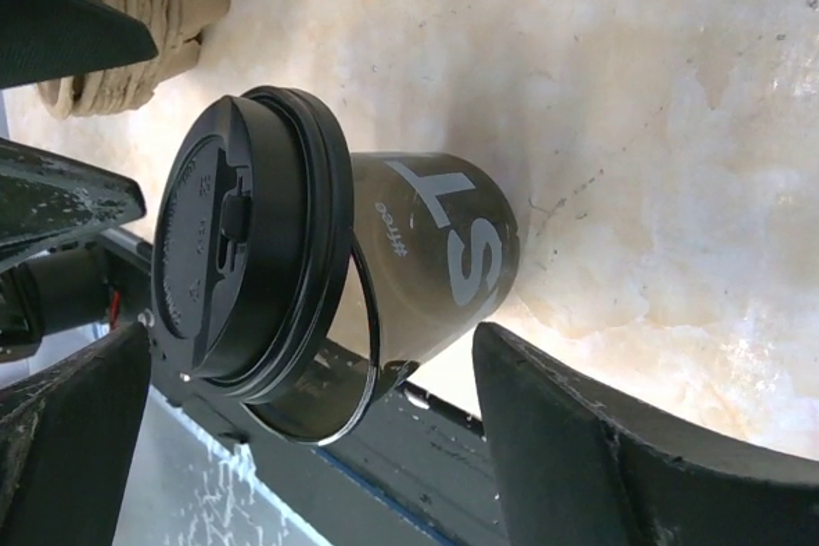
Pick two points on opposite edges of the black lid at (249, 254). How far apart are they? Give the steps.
Physical size: about 8.0 cm
Opposite edges: (221, 390), (285, 90)
Apparent size = sqrt((285 - 221)^2 + (390 - 90)^2) = 307 px
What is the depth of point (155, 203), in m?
0.421
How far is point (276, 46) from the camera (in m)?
0.290
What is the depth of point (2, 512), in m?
0.079
